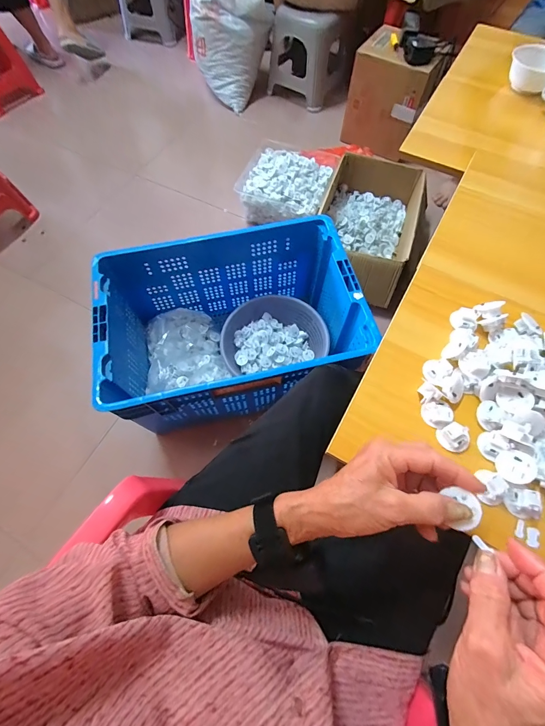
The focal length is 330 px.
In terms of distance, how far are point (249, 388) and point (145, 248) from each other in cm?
42.0

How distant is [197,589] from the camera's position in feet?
0.991

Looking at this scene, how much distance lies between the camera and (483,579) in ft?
0.767

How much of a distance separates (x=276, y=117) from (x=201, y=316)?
1.228 metres

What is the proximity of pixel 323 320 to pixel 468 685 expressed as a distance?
78.5cm

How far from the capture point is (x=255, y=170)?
45.47 inches

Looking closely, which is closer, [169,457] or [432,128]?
[432,128]

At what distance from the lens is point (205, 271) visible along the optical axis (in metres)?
0.885

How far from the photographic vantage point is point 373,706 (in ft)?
1.120

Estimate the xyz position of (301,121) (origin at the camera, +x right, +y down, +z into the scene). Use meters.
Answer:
(0.144, -1.198, 1.612)

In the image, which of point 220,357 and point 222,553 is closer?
point 222,553

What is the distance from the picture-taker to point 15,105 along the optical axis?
1519 mm

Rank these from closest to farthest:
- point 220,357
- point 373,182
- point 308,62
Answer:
point 220,357, point 373,182, point 308,62

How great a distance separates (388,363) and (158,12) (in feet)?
7.785

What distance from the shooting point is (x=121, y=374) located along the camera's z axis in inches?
27.40

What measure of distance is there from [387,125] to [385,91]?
0.107 m

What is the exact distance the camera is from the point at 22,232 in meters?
1.244

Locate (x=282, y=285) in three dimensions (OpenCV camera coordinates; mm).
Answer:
(31, -238, 1008)

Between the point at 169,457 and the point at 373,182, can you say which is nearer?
the point at 169,457

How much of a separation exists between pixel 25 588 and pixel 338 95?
6.900ft

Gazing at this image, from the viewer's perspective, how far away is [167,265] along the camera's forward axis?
0.834m

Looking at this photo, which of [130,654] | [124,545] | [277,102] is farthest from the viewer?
[277,102]

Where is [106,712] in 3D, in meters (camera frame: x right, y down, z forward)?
(-0.109, 0.229, 0.214)
